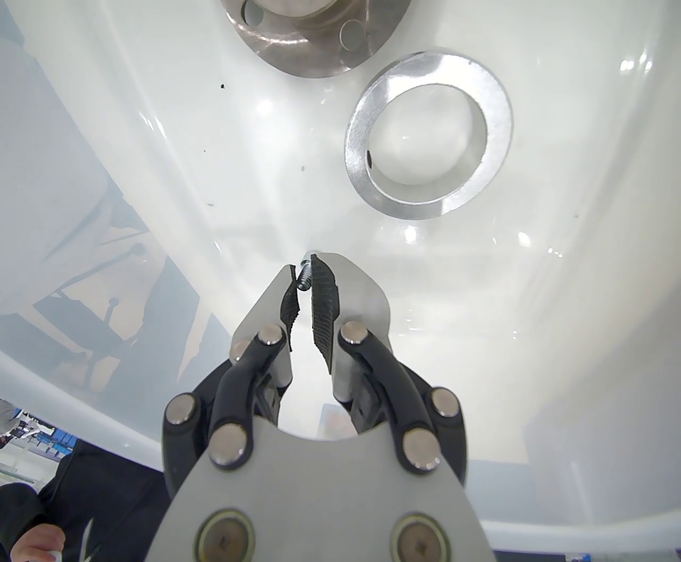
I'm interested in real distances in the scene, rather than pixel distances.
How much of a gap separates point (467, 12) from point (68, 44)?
143 mm

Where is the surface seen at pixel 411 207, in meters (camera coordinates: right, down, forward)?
(0.032, -0.024, 0.095)

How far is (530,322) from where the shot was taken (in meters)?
0.140

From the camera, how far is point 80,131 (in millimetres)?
114

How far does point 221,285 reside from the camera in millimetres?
173

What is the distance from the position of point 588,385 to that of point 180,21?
0.298m

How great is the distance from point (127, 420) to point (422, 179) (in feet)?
0.505

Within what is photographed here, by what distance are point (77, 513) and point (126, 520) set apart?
96mm

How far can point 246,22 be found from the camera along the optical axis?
6.8cm

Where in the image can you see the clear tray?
(175, 175)

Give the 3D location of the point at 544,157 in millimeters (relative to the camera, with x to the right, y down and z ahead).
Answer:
(79, -41, 86)

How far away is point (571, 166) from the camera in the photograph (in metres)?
0.085

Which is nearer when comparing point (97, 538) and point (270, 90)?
point (270, 90)

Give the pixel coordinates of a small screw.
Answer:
(305, 279)

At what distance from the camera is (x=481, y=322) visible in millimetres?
149

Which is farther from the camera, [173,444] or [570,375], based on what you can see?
[570,375]

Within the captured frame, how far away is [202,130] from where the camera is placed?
10.4 cm

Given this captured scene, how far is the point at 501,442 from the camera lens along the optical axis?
26.8 cm

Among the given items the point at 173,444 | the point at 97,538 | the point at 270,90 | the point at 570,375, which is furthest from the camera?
the point at 97,538
